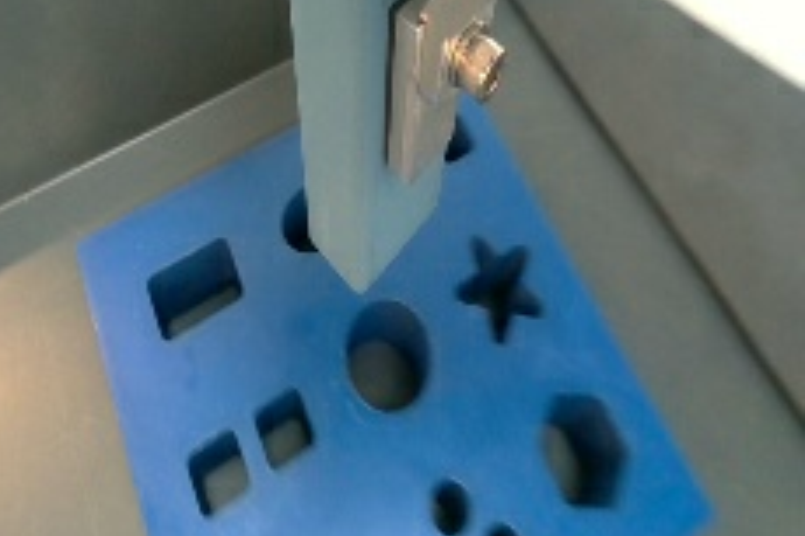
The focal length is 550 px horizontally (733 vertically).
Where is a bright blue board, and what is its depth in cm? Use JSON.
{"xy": [327, 530], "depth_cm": 23.6}
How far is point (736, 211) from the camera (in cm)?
33.3
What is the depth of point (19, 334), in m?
0.307
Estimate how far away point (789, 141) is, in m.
0.317
